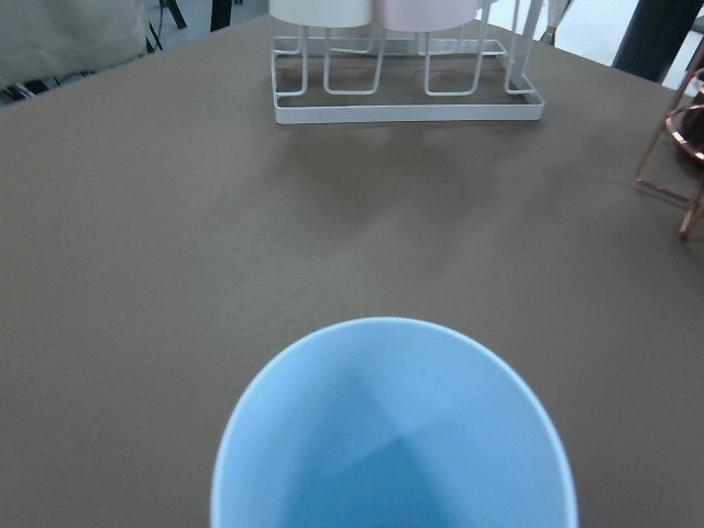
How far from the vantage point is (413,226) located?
33.8 centimetres

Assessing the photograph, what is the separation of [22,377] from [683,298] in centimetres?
38.0

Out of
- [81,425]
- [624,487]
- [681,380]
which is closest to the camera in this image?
[81,425]

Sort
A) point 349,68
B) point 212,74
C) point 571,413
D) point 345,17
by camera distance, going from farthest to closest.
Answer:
point 349,68 > point 212,74 > point 345,17 > point 571,413

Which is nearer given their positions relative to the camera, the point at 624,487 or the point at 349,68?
the point at 624,487

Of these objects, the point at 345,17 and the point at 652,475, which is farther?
the point at 345,17

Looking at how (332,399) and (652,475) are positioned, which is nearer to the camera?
(332,399)

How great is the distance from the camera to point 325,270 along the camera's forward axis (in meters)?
0.300

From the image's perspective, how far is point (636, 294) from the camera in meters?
0.330

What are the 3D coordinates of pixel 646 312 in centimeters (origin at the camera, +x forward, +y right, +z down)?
(32.0, 18.4, 2.9)

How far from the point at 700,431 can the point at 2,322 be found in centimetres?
35.5

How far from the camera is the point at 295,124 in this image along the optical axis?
15.49 inches

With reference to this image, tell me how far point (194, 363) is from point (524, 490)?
0.547 ft

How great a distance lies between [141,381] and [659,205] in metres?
0.392

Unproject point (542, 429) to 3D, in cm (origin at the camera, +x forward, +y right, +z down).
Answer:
(12.5, 4.6, 4.0)

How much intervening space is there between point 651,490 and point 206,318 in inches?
9.12

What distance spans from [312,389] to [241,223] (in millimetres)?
189

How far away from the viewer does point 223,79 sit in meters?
0.419

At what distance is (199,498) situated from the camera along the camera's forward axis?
206 mm

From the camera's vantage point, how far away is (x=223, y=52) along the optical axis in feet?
1.471

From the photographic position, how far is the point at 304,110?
391 millimetres

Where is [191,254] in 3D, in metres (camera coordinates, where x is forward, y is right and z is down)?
(0.290, -0.091, -0.007)

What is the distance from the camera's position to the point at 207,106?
15.37 inches
